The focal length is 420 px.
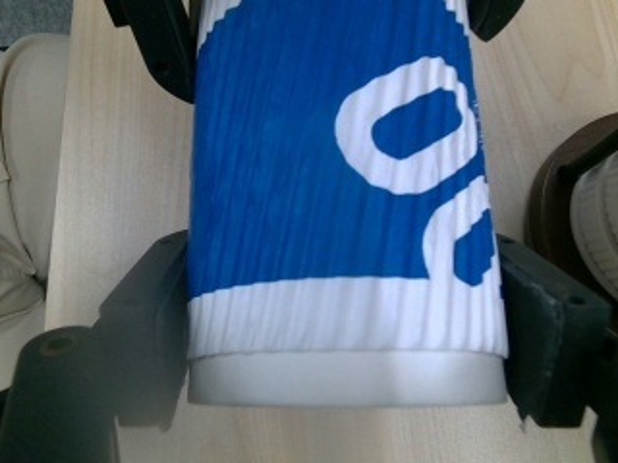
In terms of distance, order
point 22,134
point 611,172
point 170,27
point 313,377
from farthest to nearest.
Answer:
point 22,134, point 611,172, point 170,27, point 313,377

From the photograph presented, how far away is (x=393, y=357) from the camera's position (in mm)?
53

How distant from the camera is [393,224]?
0.056 metres

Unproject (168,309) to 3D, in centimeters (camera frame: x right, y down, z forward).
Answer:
(-2.2, 1.3, 6.6)

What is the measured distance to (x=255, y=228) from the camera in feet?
0.187

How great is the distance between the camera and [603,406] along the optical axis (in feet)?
0.210

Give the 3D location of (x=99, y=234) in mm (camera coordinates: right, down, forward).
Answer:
(-94, 1, 184)

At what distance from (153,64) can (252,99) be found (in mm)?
44

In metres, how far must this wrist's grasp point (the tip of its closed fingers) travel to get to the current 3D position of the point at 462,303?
0.057

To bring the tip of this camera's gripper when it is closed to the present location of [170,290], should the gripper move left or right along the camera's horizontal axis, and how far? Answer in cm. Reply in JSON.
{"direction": "left", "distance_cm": 2.7}

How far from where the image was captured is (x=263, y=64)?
6.1 cm

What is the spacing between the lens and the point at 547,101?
19.9 cm

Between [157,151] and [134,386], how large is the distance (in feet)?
0.493

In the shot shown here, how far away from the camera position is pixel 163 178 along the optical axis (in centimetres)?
19.1

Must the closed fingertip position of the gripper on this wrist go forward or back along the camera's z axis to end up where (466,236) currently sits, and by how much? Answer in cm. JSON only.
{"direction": "back", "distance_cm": 5.2}

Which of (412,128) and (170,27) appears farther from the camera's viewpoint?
(170,27)

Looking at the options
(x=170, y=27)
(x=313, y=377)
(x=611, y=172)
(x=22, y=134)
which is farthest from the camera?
(x=22, y=134)

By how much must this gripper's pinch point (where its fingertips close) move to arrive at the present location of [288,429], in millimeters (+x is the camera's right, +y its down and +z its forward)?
(-12, 70, 49)

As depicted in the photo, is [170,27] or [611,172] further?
[611,172]

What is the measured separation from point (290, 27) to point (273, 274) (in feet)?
0.117

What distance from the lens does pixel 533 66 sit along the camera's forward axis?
204 mm

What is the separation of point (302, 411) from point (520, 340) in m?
0.111

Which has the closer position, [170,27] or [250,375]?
[250,375]

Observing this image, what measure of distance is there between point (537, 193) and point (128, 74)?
0.200m

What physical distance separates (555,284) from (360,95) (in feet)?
0.145

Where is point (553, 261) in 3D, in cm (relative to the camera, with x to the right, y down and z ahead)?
(9.6, 1.2, 16.7)

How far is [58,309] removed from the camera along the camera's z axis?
6.84 inches
